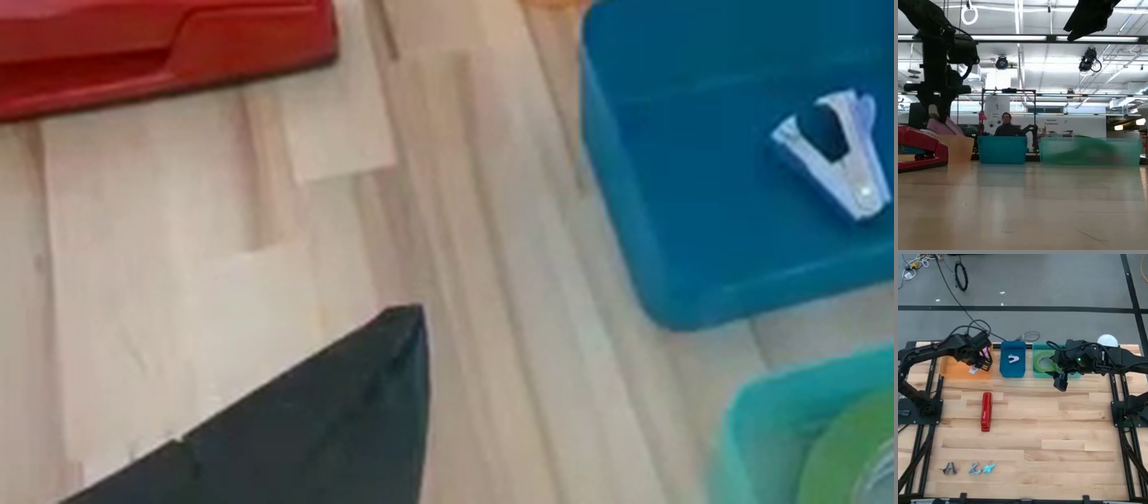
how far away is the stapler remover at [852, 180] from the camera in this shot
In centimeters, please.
About 43.0 cm from the camera.
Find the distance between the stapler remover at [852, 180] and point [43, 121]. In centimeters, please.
The distance is about 33.5 cm.
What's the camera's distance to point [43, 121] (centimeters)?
I'd estimate 45.1 cm.
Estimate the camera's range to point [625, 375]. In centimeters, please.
I'd estimate 40.9 cm.
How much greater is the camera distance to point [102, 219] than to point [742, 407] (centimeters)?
My estimate is 8.6 cm.
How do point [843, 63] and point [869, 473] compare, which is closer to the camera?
Point [869, 473] is the nearer one.
